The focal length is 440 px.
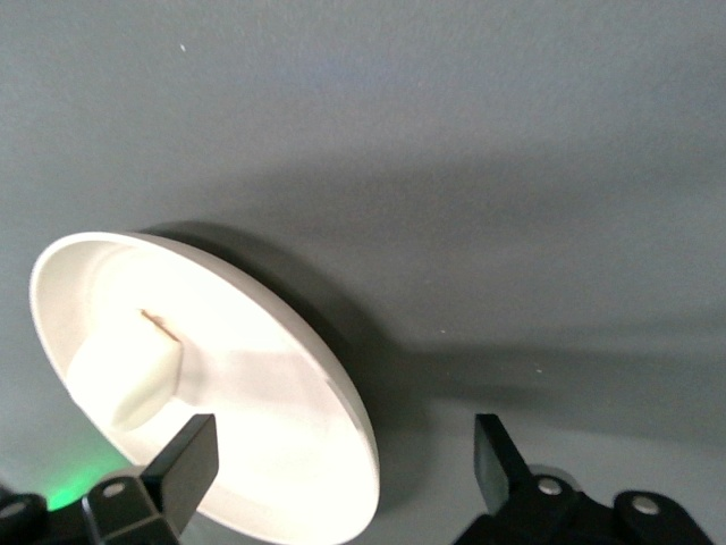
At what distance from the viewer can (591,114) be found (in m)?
0.11

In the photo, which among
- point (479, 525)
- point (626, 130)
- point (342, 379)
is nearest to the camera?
point (479, 525)

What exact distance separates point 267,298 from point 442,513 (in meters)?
0.15

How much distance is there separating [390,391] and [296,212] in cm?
8.8

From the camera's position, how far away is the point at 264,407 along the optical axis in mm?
223

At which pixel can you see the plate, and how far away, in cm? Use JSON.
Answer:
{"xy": [262, 387], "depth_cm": 21.6}

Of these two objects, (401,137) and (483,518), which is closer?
(483,518)

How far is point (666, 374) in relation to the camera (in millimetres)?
140

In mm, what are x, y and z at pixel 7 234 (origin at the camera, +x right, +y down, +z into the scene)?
(-202, -22, 244)

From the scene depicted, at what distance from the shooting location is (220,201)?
0.17 m

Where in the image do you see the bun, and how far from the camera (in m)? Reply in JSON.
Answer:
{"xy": [126, 376], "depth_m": 0.217}

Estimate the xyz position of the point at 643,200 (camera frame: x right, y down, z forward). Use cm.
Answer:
(7.5, -2.0, 11.8)

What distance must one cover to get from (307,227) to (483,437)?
0.09 metres

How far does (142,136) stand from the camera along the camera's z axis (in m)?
0.17

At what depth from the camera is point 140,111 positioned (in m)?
0.17

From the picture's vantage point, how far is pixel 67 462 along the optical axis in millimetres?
405

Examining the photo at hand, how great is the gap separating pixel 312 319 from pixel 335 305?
1.5cm

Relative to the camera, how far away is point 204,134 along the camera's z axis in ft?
0.52

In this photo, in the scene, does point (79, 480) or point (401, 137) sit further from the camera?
point (79, 480)
